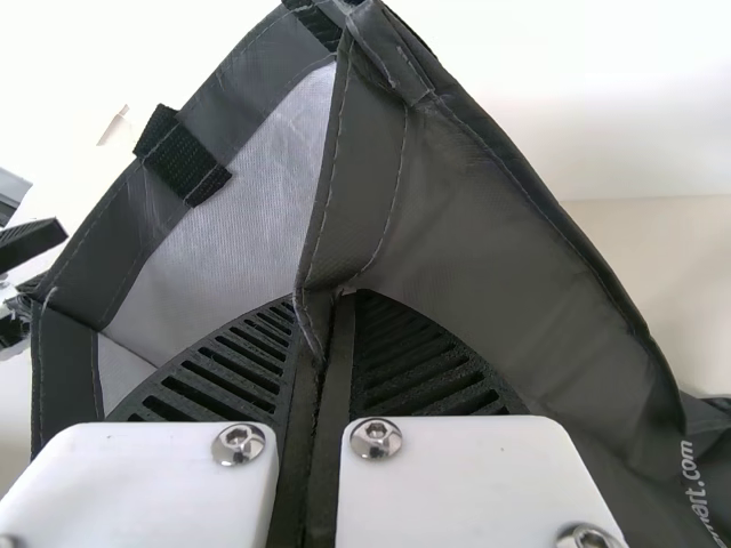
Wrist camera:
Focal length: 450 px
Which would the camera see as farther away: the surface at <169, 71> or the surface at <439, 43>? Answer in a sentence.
Comparing the surface at <169, 71> with the surface at <439, 43>, the object at greater depth is the surface at <169, 71>.
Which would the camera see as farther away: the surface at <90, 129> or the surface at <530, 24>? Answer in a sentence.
Comparing the surface at <90, 129> with the surface at <530, 24>, the object at greater depth is the surface at <90, 129>.
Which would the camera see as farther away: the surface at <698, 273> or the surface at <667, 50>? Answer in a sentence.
Comparing the surface at <698, 273> with the surface at <667, 50>, the object at greater depth is the surface at <698, 273>.
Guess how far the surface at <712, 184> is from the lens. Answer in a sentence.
In camera coordinates, the surface at <712, 184> has a depth of 38.4 cm.
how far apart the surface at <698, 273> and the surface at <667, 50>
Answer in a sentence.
As the crow flies, the surface at <698, 273> to the surface at <667, 50> is 18.9 cm.
